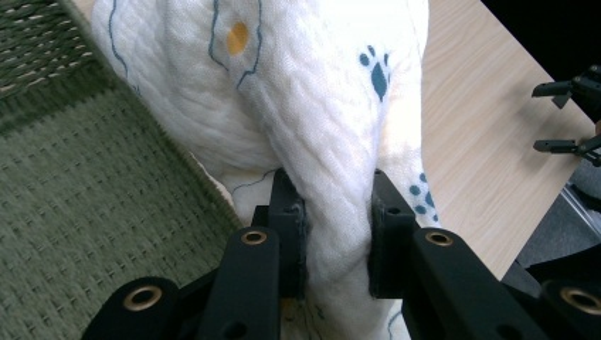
* **proximity winner point column 118, row 234 vs the cloth near column 312, row 128:** cloth near column 312, row 128
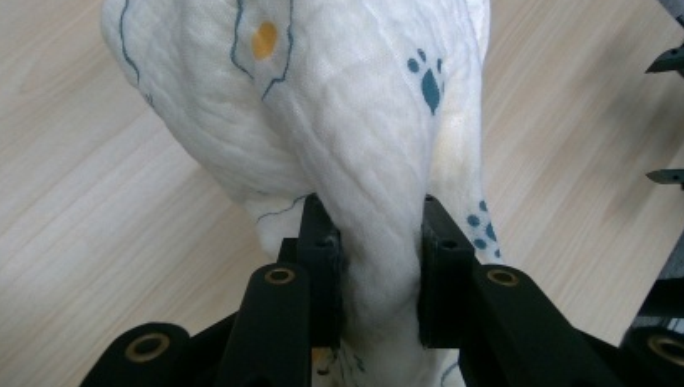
* **proximity winner point column 49, row 195 vs point column 272, row 156:** point column 272, row 156
